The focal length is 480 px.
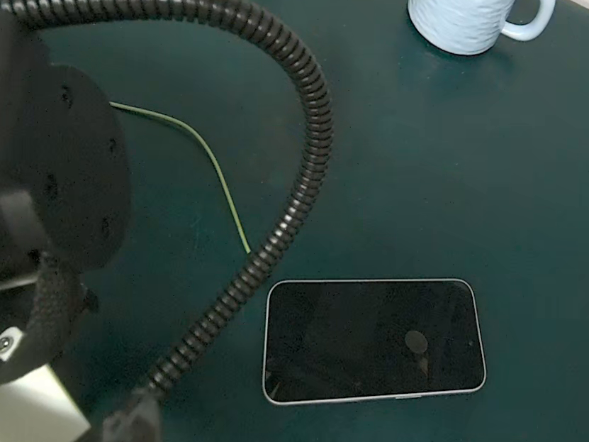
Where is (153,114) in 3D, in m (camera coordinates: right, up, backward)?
(-0.106, 0.080, -0.391)

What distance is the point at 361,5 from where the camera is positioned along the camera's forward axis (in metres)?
0.47

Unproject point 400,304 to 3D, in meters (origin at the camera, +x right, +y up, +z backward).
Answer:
(0.080, -0.056, -0.352)

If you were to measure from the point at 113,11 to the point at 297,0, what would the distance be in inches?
14.25

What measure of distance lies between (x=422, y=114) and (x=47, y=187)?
0.35m

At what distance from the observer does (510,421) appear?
328mm

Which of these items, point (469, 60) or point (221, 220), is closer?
point (221, 220)

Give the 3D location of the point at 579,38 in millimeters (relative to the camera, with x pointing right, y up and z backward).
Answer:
(337, 200, -494)

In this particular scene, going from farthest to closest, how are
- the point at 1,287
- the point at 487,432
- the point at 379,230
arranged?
the point at 379,230 → the point at 487,432 → the point at 1,287

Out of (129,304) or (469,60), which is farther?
(469,60)

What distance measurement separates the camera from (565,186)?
0.41 meters

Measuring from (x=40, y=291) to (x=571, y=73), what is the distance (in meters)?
0.52

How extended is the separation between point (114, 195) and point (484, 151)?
0.34 meters

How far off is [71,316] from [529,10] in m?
0.52

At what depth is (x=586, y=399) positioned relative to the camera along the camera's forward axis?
337 mm

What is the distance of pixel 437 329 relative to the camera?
1.139ft

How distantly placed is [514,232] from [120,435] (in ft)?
1.18

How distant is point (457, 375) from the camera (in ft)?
1.10

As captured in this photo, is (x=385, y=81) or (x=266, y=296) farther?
(x=385, y=81)

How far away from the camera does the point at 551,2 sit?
15.90 inches

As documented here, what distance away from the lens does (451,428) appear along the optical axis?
1.064 feet

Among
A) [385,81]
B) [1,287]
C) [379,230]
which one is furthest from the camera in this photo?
[385,81]

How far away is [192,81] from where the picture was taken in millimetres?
410
